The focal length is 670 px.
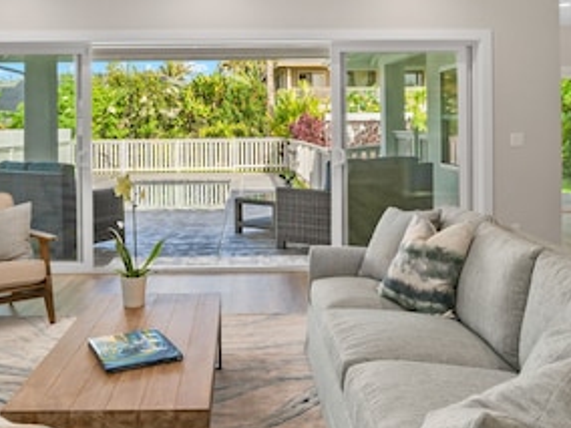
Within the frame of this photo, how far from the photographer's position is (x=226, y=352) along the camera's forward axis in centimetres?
375

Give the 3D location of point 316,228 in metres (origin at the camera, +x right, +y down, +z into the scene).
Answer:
(0.28, 0.11, 6.15)

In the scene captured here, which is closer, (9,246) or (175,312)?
(175,312)

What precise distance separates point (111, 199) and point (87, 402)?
405 cm

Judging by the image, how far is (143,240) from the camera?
7814 mm

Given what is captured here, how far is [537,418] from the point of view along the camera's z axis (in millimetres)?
1258

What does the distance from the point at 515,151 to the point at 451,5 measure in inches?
53.4

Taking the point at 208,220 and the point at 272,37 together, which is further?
the point at 208,220

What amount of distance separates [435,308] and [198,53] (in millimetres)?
6619

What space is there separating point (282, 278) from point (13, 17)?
3110 millimetres

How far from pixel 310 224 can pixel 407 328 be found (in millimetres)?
3578

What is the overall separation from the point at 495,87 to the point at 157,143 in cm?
726

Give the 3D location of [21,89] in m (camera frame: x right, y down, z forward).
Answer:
(-2.26, -1.07, 5.54)

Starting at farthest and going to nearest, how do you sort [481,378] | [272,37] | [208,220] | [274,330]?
[208,220] > [272,37] > [274,330] > [481,378]

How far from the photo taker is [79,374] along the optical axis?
93.5 inches

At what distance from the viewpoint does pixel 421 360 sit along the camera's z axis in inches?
93.0

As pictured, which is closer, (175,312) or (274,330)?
(175,312)

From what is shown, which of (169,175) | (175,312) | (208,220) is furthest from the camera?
(169,175)

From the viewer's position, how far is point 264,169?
11955mm

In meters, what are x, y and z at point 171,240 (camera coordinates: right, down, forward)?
(-1.29, 0.28, 7.57)

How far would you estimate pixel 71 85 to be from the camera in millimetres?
5570

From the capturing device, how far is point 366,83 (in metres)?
5.62

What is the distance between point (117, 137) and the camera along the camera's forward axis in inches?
480
